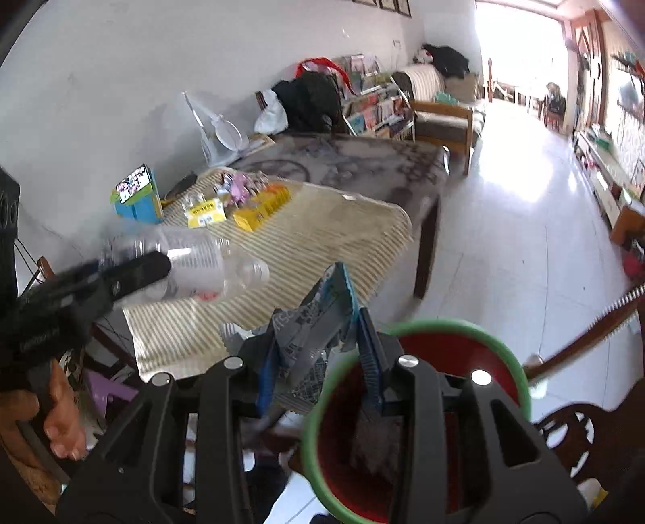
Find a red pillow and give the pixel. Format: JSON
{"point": null}

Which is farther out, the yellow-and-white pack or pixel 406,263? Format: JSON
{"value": "pixel 406,263"}

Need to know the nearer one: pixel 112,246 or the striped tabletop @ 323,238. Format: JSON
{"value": "pixel 112,246"}

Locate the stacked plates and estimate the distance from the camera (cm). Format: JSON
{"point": null, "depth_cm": null}

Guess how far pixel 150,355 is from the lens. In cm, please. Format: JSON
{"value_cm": 34.1}

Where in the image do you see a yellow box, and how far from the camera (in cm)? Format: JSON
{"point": [262, 208], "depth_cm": 52.2}

